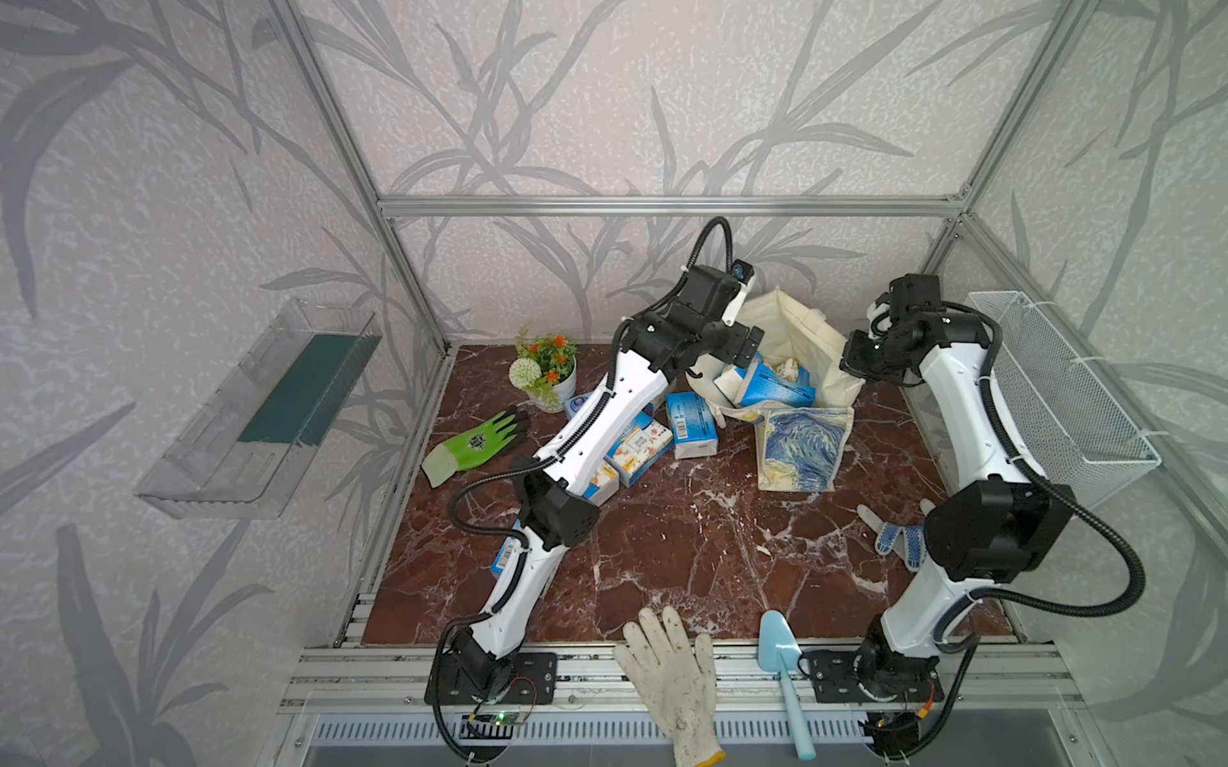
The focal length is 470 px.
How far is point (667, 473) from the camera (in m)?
0.990
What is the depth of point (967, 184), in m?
0.934
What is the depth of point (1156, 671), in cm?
63.1
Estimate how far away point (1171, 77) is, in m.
0.611
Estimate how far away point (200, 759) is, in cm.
60.1
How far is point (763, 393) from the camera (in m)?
0.894
